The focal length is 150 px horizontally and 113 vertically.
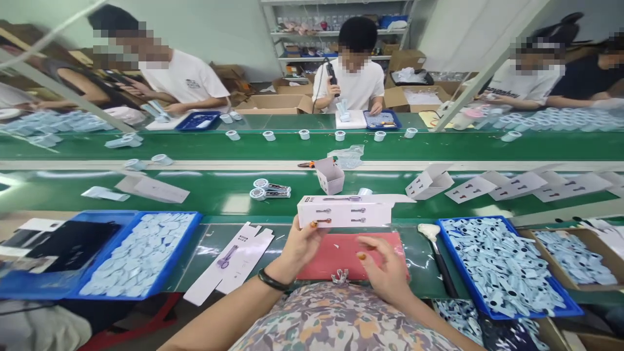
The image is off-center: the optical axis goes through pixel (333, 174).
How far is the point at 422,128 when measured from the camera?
996 mm

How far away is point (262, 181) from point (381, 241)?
58.3 cm

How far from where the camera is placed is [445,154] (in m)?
0.932

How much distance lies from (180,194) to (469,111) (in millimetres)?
1609

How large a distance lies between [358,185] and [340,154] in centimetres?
41.9

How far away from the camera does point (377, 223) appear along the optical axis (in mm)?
330

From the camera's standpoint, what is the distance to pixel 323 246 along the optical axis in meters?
0.538

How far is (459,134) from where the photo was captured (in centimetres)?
94.1

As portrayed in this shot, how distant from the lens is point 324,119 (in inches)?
46.90

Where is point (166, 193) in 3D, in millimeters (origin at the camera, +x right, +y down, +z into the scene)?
(-685, 101, 633)

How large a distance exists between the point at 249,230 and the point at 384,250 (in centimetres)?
52.5

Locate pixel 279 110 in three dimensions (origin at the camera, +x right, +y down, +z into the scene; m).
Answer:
(-0.539, -0.873, 1.558)

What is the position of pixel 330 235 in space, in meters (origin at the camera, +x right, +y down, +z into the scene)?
(-0.010, 0.288, 0.556)

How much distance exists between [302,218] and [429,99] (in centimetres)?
187.1

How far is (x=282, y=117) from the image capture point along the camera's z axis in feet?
3.677

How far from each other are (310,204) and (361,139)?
2.516ft

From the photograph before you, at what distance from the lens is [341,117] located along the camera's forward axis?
102.6 cm

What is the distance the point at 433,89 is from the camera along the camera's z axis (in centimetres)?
152.8
